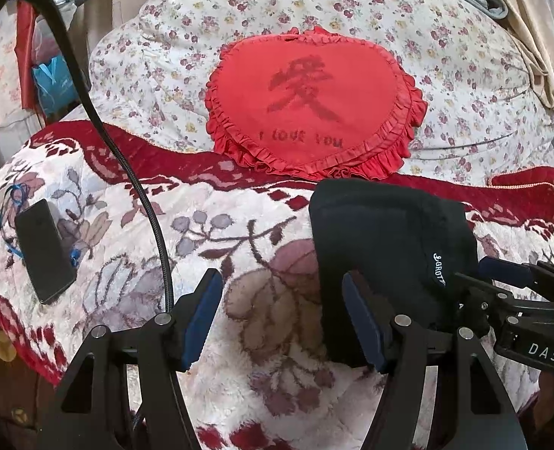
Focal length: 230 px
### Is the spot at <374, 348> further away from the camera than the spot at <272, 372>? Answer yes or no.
No

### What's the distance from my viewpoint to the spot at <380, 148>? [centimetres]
Looking through the camera, the spot at <380, 148> is about 36.5 cm away.

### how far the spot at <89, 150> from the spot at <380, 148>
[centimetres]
The distance of the spot at <89, 150> from the spot at <380, 148> is about 54.8 cm.

